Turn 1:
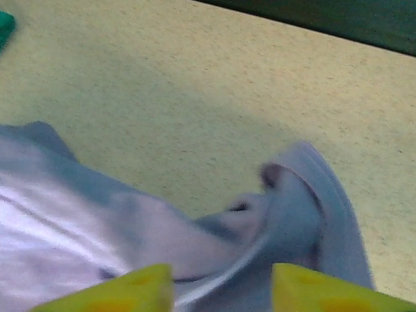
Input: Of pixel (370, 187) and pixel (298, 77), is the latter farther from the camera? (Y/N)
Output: Y
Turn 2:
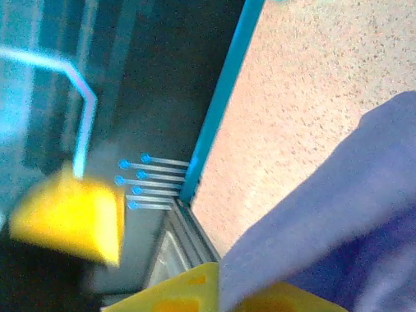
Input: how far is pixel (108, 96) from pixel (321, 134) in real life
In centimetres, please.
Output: 35.8
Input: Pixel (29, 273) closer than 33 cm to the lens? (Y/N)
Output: Y
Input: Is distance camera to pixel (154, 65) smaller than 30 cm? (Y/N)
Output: N
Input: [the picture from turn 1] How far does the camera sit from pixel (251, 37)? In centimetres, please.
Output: 47.6
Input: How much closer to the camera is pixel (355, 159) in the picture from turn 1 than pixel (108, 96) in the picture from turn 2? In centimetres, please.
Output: 17.4
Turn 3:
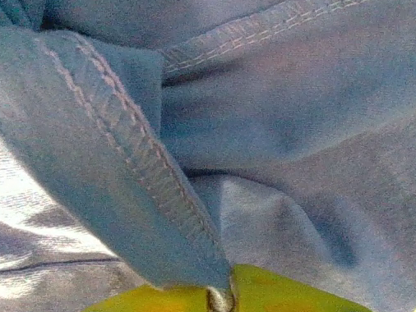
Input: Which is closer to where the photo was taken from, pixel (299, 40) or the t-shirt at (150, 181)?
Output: t-shirt at (150, 181)
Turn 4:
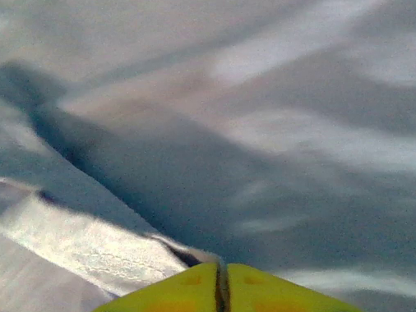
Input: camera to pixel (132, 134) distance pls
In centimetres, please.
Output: 16.4
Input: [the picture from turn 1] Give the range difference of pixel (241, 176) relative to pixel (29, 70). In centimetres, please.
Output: -9.6
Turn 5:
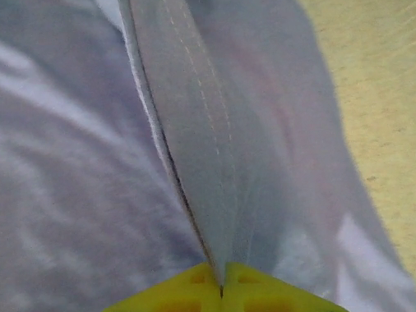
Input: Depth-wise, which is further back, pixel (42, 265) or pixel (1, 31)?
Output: pixel (1, 31)
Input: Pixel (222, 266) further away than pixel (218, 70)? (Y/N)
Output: N
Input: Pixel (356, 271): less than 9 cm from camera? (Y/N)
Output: N
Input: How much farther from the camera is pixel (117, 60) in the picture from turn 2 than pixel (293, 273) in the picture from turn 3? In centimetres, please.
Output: 42.3
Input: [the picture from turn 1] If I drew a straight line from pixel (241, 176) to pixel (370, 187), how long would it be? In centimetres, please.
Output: 14.7
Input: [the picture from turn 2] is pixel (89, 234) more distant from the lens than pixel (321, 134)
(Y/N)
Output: N
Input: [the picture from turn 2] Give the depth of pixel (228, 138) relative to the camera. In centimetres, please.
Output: 53.7
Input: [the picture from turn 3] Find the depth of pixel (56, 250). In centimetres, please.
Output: 9.9
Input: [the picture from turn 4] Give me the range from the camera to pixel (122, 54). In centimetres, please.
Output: 17.4
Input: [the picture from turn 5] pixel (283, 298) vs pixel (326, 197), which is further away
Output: pixel (326, 197)
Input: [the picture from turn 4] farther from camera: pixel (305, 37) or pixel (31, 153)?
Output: pixel (31, 153)
